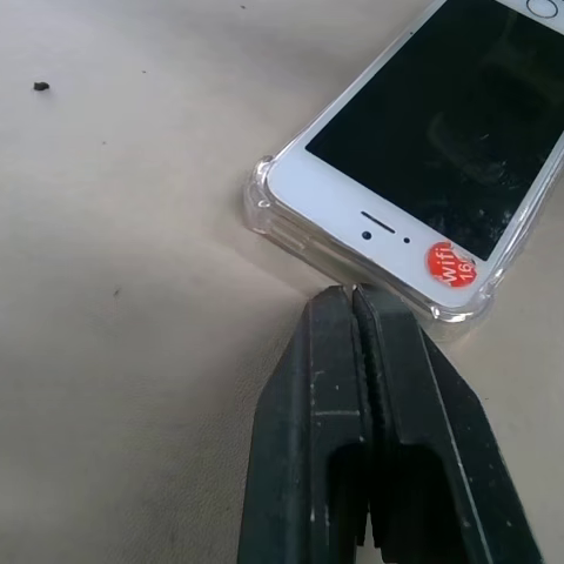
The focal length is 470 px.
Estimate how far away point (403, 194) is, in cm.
11.0
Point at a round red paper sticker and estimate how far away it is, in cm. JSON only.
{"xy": [450, 266], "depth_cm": 10.1}
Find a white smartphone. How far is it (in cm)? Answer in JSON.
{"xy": [452, 128], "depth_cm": 12.0}
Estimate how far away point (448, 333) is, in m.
0.100
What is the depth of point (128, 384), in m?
0.089
